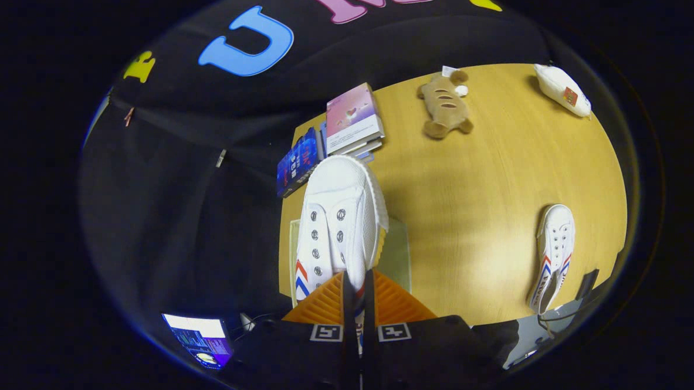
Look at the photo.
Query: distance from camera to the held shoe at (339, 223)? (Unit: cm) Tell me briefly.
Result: I'd estimate 15.0 centimetres.
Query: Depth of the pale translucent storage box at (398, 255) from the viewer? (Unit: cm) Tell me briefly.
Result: I'd estimate 40.3 centimetres.
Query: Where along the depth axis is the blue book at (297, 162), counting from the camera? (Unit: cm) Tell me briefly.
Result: Roughly 69.4 centimetres.
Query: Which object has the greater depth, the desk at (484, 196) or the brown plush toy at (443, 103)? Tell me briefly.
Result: Probably the brown plush toy.
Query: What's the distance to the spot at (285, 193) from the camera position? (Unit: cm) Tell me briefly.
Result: Maybe 73.6 centimetres.
